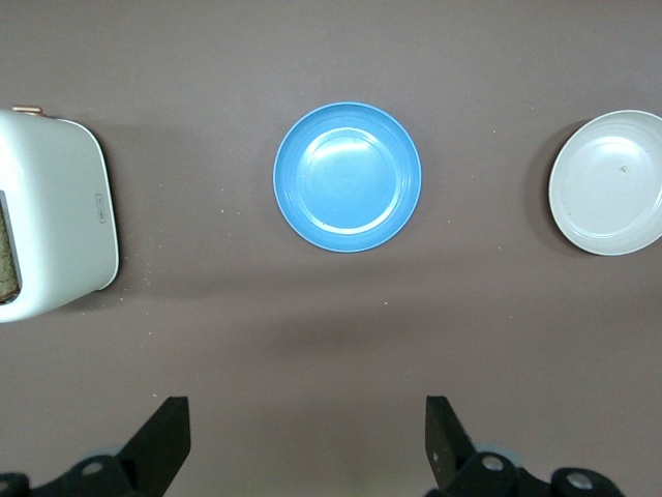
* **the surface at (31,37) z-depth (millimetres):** 518
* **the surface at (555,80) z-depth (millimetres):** 545
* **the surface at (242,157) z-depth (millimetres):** 554
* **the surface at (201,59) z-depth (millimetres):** 529
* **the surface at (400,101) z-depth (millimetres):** 546
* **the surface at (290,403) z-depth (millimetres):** 622
